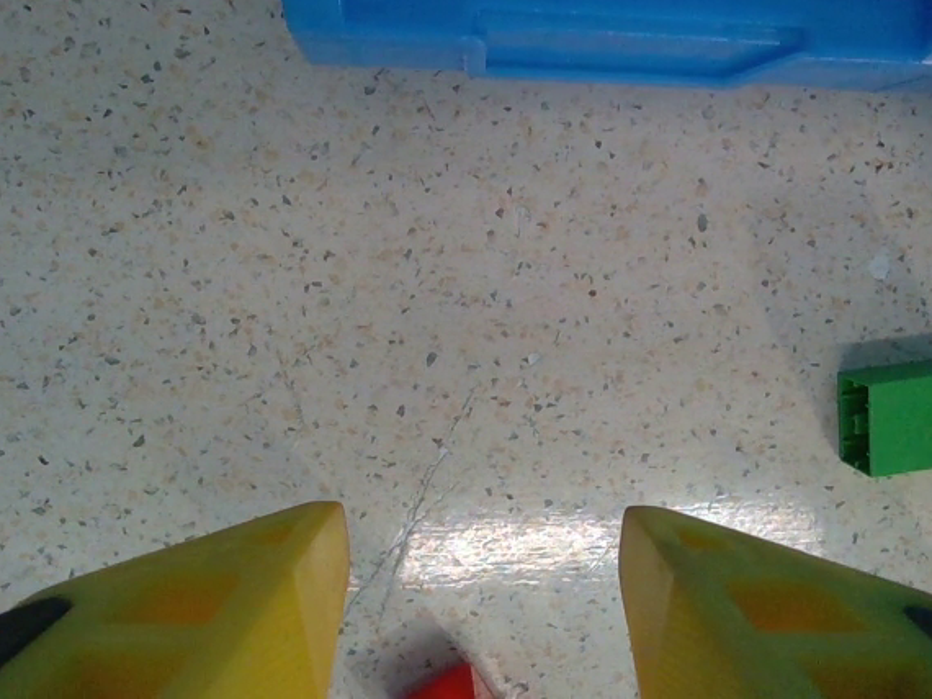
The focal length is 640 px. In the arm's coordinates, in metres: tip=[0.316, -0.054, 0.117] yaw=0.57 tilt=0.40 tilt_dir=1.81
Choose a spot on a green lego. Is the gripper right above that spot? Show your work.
Green lego: pixel (908, 416)
Spot straight below the gripper: (439, 382)
Offset right in the picture: about 0.147 m
Offset up in the picture: about -0.011 m
Picture right, in the arm's axes = (cos(yaw), sin(yaw)) = (cos(0.57), sin(0.57)) = (0.842, 0.540)
Picture up, in the arm's axes = (-sin(yaw), cos(yaw)) = (-0.540, 0.842)
Move = offset right * picture right + offset up * picture up = 0.147 * (0.842, 0.540) + (-0.011) * (-0.540, 0.842) = (0.130, 0.070) m
Goal = tip + move = (0.316, -0.054) + (0.130, 0.070) = (0.446, 0.016) m
Distance to move = sqrt(0.130^2 + 0.070^2) = 0.148 m
Lined up (within 0.02 m)? 0.148 >= 0.02, so no
